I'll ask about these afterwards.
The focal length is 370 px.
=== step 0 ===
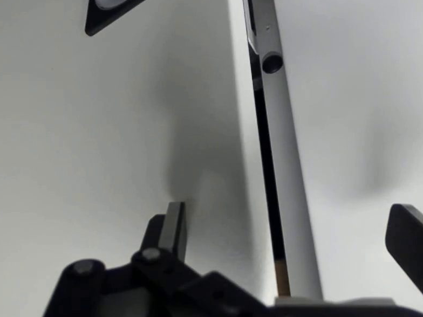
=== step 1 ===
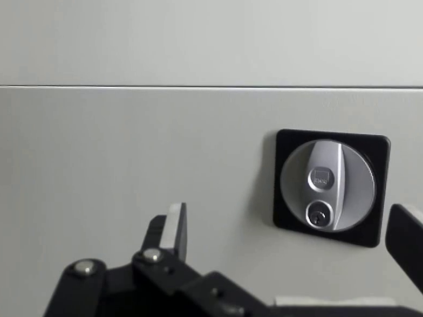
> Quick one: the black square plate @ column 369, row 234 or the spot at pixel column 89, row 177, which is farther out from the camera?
The spot at pixel column 89, row 177, I'd say.
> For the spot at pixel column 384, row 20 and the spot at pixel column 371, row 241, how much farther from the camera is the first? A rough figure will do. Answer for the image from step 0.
That's about 34 mm.
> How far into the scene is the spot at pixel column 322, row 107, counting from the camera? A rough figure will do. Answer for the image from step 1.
290 mm, roughly.
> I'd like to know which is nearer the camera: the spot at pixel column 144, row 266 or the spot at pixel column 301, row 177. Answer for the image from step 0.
The spot at pixel column 144, row 266 is the nearer one.
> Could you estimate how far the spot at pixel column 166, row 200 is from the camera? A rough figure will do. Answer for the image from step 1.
Approximately 391 mm.
